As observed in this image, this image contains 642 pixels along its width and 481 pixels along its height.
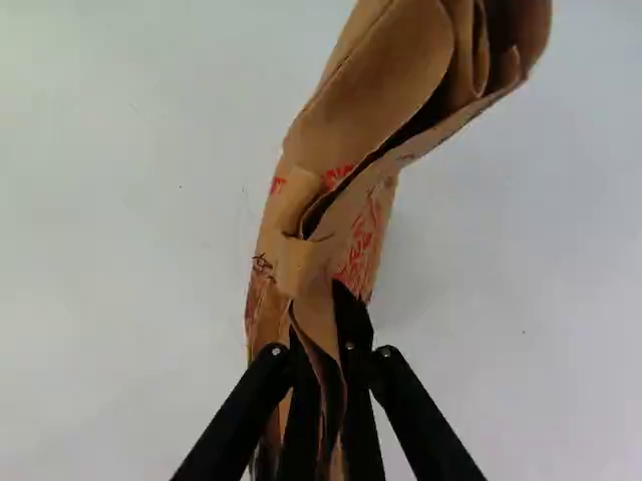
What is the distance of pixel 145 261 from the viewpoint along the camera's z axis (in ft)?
1.676

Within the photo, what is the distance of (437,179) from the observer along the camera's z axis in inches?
19.92

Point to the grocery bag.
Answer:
[386, 80]

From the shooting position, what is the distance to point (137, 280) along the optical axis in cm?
51.0

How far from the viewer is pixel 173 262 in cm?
51.1

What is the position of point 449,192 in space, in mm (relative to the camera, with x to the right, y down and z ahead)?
(255, -123, 505)

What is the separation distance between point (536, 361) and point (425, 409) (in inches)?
23.11

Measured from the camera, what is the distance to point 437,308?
1.637 ft

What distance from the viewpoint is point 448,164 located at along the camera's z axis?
50.7cm

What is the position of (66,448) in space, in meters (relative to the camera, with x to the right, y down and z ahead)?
(-0.589, 0.444, 0.502)

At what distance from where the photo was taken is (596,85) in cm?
50.8

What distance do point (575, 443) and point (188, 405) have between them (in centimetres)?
84.2

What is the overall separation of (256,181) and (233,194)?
0.186 feet

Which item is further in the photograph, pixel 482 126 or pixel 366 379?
pixel 482 126

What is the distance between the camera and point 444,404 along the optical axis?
19.47 inches

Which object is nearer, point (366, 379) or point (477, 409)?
point (366, 379)

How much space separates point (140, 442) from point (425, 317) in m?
0.668
